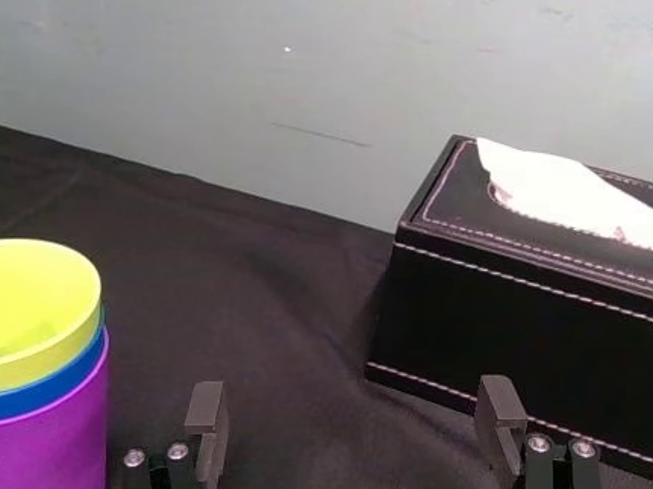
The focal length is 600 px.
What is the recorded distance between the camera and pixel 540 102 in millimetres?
615

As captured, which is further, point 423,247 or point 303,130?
point 303,130

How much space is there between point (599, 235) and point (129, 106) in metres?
0.676

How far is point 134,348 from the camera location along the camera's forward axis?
0.310m

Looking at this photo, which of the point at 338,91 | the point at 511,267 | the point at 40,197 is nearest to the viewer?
the point at 511,267

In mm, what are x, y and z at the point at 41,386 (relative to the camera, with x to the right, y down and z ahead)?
(-80, 40, 163)

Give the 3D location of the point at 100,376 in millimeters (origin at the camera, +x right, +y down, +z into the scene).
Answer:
(-73, 43, 190)

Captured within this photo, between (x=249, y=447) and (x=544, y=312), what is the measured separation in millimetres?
143

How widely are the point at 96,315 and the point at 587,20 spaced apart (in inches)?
21.57

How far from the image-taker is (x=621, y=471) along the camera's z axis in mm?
278

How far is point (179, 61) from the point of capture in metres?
0.742

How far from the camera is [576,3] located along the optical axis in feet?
1.849

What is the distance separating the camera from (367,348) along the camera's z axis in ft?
1.082

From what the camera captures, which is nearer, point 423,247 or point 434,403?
point 423,247

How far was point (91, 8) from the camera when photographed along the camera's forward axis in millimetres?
751

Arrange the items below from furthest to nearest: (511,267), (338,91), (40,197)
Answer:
1. (338,91)
2. (40,197)
3. (511,267)

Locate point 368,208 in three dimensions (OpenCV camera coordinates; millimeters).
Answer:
(52, -44, 743)

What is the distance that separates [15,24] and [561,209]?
0.791m

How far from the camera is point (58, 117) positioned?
85.5 cm

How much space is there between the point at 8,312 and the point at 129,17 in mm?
625

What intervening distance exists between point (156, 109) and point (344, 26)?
28.3 centimetres

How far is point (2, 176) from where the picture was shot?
452 mm

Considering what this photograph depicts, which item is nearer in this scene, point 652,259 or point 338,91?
point 652,259
